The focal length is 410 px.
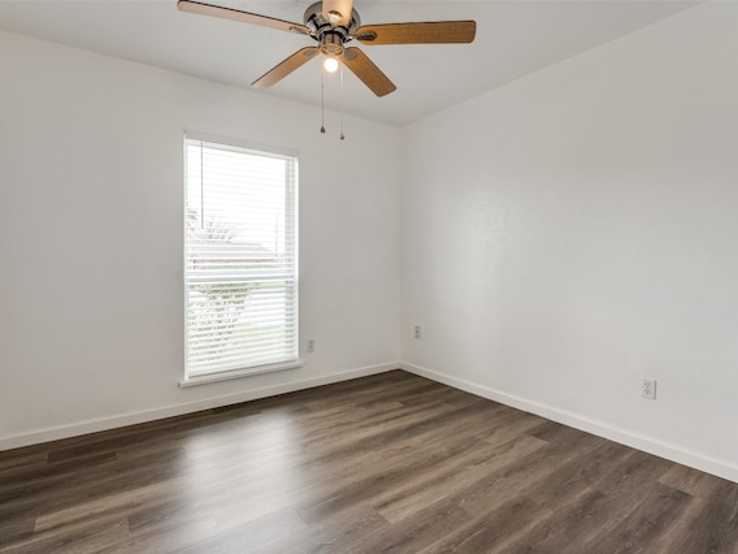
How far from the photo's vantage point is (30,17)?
2434 millimetres

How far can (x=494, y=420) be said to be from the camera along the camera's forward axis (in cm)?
305

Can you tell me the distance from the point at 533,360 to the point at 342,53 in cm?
255

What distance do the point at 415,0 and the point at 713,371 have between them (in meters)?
2.65

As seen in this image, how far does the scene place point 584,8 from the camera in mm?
2295

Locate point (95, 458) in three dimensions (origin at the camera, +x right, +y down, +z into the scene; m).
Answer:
(-1.66, 1.10, 2.51)

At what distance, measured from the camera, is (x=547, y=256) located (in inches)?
121

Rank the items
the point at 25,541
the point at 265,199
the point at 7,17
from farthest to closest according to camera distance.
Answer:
the point at 265,199 > the point at 7,17 > the point at 25,541

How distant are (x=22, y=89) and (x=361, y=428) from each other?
3148 millimetres

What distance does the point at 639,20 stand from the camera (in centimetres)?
240

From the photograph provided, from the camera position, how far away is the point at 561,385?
3009 millimetres

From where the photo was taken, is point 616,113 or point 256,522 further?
point 616,113

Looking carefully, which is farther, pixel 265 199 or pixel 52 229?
pixel 265 199

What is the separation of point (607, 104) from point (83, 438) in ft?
13.7

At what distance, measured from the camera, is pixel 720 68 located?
221cm

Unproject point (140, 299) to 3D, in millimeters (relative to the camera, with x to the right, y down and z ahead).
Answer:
(-1678, 168, 3039)

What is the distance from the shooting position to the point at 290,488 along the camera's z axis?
217cm

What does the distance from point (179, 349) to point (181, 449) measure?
2.71 ft

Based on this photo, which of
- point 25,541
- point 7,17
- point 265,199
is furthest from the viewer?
point 265,199

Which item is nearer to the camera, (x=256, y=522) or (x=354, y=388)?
(x=256, y=522)

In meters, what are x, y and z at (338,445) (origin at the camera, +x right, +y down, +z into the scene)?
(-0.20, 1.10, 2.66)

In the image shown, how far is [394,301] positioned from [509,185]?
175 centimetres

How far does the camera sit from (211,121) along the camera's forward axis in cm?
327
